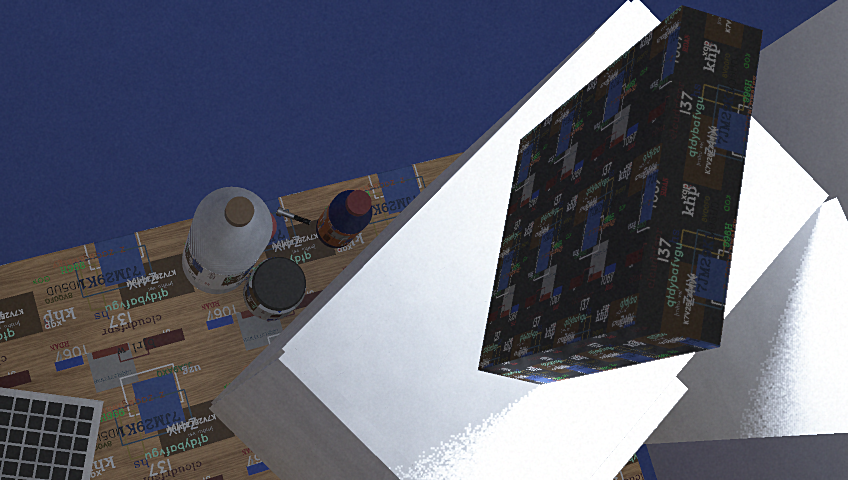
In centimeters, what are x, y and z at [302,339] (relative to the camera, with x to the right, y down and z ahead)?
(-8.9, 7.3, 86.9)

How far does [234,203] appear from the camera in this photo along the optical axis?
125.4cm

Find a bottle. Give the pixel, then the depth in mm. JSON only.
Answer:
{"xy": [226, 239], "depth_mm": 1289}

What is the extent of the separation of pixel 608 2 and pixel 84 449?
1488 millimetres

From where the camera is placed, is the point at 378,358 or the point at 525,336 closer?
the point at 525,336

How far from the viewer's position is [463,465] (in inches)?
34.69

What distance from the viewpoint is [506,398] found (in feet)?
2.95

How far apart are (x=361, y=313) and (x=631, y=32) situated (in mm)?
329

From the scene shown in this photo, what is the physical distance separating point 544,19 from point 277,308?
3.853ft

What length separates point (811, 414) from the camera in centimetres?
113.2

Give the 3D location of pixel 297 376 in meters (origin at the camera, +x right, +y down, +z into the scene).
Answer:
(-0.092, 0.099, 0.863)

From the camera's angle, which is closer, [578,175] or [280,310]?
[578,175]

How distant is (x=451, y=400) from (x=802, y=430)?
0.44m

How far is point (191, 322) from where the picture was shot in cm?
152.7

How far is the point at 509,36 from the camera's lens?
2393 mm

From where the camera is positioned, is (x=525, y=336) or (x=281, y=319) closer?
(x=525, y=336)

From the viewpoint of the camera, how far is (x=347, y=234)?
4.921 ft

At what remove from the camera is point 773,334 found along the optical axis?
1.14 meters
